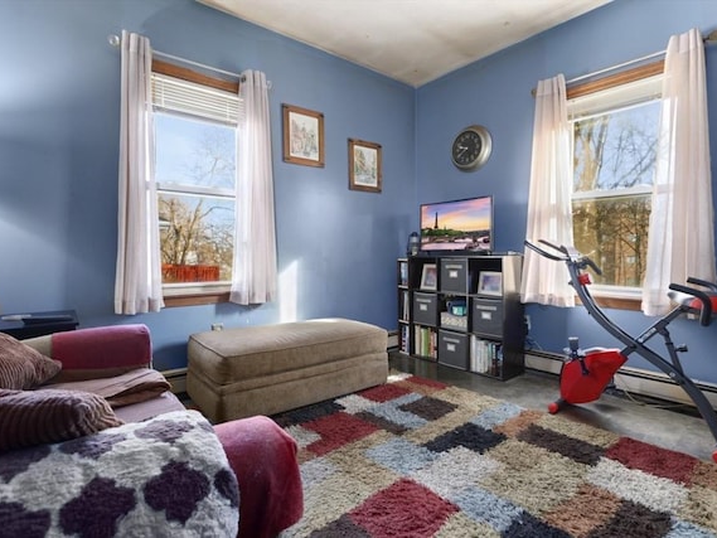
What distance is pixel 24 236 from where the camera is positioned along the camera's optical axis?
2227 mm

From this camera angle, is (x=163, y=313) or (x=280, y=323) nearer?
(x=163, y=313)

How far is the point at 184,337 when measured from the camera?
112 inches

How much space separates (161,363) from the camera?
8.99 feet

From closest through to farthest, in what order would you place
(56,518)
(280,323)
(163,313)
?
(56,518)
(163,313)
(280,323)

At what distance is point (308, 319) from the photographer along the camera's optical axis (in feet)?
11.6

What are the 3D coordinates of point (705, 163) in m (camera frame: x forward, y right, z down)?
(2.46, 2.10, -0.64)

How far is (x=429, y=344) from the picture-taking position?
3.75 metres

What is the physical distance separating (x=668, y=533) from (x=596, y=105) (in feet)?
9.35

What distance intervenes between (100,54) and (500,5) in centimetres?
283

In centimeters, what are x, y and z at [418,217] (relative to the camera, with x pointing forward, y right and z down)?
(433, 66, -57)

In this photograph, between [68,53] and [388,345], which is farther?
[388,345]

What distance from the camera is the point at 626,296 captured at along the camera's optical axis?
291 cm

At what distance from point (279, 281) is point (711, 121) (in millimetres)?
3173

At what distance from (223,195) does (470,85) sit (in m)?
2.58

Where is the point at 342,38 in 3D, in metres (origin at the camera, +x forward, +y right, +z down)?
(3.40, -0.14, -1.99)

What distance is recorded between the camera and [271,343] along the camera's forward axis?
2422 mm

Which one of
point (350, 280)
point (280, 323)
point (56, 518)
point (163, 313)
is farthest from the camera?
point (350, 280)

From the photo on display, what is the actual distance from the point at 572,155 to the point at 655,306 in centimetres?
134

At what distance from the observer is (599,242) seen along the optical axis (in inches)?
123

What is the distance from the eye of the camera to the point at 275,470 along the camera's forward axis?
2.68 feet

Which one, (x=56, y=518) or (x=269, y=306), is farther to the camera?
(x=269, y=306)

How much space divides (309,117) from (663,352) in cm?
325
